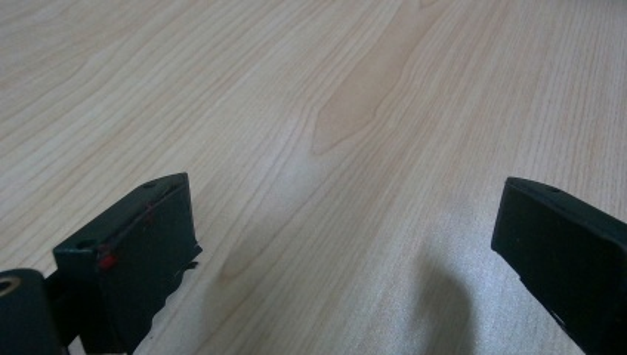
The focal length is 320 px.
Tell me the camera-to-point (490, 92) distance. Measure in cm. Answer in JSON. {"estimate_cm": 15.5}
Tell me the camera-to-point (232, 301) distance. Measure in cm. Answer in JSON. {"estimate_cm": 10.3}
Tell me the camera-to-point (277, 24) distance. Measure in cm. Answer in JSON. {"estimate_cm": 18.2}
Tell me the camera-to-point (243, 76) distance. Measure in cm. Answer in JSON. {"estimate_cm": 15.9}
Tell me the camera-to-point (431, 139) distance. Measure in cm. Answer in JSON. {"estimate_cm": 13.8}
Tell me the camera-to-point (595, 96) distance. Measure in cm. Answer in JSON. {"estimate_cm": 15.4}
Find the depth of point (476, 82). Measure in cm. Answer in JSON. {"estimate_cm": 15.8}
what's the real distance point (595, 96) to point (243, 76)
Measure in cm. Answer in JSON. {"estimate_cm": 17.1}
